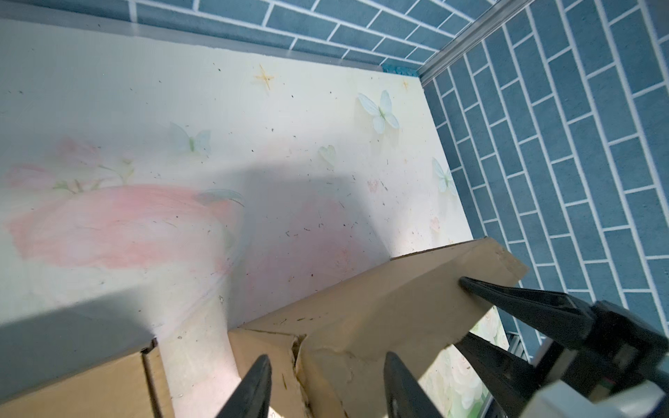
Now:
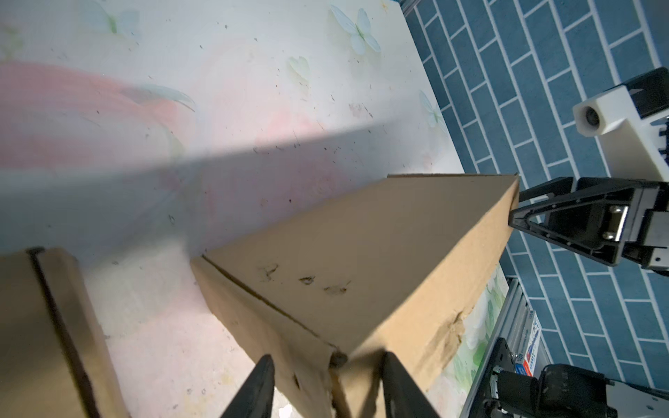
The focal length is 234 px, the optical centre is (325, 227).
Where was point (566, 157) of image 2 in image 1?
[567, 232]
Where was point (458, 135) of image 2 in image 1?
[467, 195]
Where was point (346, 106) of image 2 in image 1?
[364, 184]
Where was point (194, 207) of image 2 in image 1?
[238, 288]
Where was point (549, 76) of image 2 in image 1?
[553, 159]
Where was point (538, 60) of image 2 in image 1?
[543, 144]
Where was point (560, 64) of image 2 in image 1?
[563, 151]
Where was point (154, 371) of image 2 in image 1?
out of view
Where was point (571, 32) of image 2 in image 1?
[574, 126]
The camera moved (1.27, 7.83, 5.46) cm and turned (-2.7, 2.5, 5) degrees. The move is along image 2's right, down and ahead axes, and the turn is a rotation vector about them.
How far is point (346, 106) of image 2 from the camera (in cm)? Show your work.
Same point in image 1: (364, 184)
Lens distortion: small, but non-square pixels can throw off triangulation
Depth by eye ≈ 36.6 cm
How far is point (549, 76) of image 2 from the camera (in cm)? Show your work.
Same point in image 1: (553, 159)
Lens distortion: small, but non-square pixels can throw off triangulation
Depth by eye ≈ 47.7 cm
